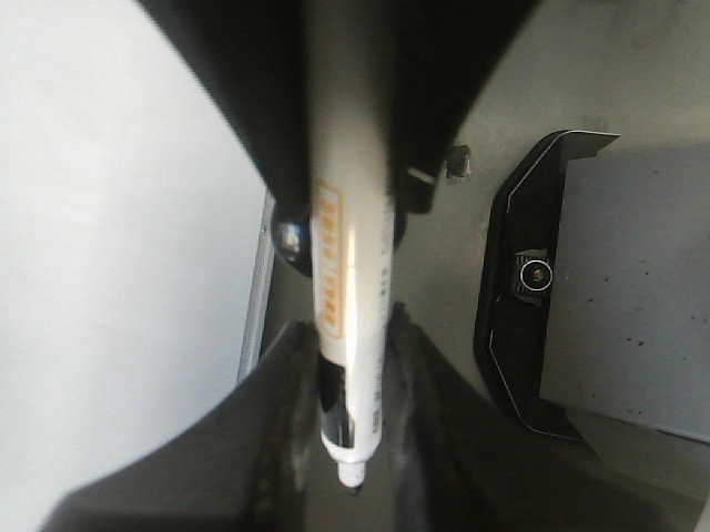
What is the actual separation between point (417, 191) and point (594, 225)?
2.395ft

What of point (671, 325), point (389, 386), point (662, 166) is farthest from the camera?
point (662, 166)

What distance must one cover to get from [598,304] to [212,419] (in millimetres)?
706

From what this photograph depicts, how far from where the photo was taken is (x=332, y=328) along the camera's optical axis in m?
0.105

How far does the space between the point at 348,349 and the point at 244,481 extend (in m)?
0.045

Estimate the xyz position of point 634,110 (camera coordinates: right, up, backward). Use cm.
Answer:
(50.9, 24.0, -100.4)

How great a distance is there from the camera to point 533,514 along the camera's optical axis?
5.7 cm

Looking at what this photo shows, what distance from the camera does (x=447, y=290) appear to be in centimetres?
102.1

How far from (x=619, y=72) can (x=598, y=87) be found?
4.6 cm

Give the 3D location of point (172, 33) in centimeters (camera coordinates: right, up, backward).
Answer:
(-2.0, 2.3, -6.0)

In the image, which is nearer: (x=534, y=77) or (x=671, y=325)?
(x=671, y=325)

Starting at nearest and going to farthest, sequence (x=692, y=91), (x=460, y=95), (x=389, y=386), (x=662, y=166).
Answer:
(x=460, y=95) → (x=389, y=386) → (x=662, y=166) → (x=692, y=91)

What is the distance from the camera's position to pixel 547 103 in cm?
102.5

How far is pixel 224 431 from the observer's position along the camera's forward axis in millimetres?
74

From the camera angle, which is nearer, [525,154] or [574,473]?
[574,473]

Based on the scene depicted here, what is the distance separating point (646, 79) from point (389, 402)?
3.584 ft

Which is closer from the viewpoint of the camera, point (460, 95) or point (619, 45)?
point (460, 95)

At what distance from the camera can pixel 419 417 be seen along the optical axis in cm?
8.4

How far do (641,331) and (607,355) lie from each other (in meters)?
0.067

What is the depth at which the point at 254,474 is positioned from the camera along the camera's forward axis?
0.063 meters

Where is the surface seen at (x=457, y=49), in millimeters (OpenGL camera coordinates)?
(11, 20, -57)

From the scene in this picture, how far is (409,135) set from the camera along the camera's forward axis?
69 mm

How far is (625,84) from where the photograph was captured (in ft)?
3.314
